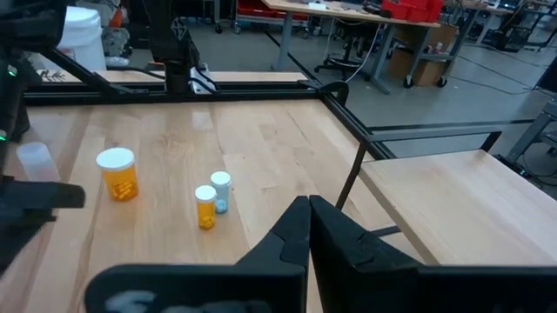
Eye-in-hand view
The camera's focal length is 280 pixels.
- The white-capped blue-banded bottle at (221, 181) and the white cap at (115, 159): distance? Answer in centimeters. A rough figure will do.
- 14 cm.
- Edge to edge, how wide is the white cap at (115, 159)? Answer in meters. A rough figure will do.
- 0.05 m.
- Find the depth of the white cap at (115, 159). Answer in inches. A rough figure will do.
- 15 in.
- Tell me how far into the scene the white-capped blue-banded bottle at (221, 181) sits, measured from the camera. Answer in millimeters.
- 375 mm.
